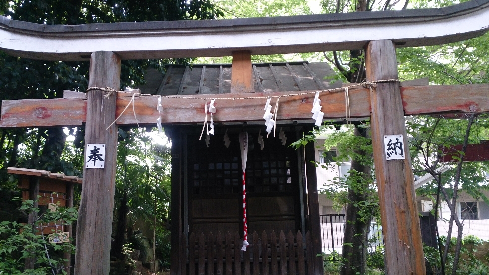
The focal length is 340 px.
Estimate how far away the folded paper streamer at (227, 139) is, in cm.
723.0
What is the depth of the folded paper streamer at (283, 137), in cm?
734.0
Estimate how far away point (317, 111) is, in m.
3.820
